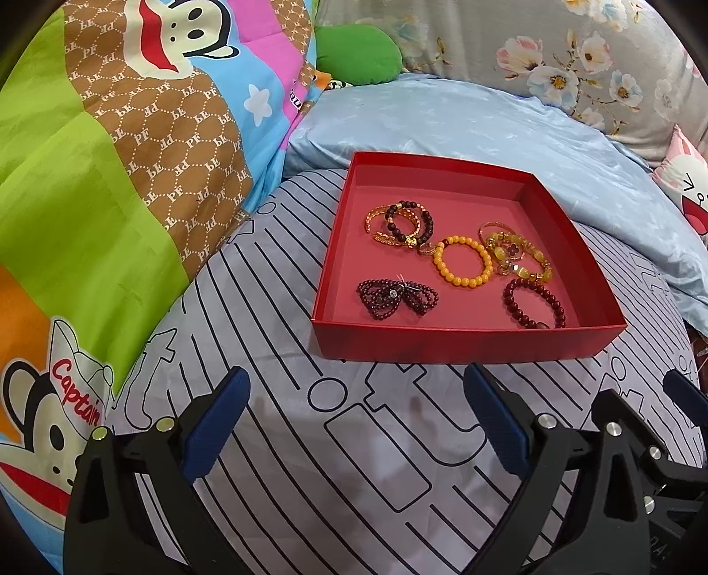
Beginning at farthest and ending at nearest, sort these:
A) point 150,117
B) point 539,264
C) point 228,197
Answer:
1. point 228,197
2. point 539,264
3. point 150,117

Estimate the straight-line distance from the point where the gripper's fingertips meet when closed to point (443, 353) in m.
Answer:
0.07

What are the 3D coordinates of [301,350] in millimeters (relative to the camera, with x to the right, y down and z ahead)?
(-38, 46, 192)

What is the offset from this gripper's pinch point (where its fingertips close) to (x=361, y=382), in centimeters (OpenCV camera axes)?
(0.6, 2.9, 4.6)

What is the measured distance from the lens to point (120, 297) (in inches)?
6.87

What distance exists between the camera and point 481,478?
0.13 meters

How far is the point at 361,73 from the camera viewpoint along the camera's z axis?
0.68m

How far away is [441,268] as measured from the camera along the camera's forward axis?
0.23 meters

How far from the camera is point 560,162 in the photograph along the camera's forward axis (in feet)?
1.19

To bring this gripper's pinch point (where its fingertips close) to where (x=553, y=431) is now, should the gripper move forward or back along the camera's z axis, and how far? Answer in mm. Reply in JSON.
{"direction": "back", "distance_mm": 73}

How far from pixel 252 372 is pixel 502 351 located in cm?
17.4

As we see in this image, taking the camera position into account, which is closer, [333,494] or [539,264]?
[333,494]

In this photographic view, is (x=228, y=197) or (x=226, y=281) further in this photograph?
(x=228, y=197)

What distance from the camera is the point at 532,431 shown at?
0.204 ft

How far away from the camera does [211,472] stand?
0.431 feet

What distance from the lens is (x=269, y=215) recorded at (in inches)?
11.92

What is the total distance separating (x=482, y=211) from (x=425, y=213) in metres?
0.08

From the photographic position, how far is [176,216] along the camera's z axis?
0.699ft

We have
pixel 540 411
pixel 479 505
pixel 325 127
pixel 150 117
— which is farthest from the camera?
pixel 325 127

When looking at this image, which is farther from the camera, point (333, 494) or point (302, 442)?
point (302, 442)

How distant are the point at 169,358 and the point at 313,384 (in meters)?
0.12

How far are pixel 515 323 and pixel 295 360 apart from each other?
0.18m

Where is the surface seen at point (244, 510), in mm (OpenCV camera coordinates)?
(-69, 140, 117)

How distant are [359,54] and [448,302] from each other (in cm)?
88.6

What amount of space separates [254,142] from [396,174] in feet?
0.63

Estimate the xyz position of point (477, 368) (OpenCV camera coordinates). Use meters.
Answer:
(0.051, 0.033, 0.101)

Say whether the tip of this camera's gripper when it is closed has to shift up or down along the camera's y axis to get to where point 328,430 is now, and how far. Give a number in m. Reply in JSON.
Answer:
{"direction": "down", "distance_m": 0.055}
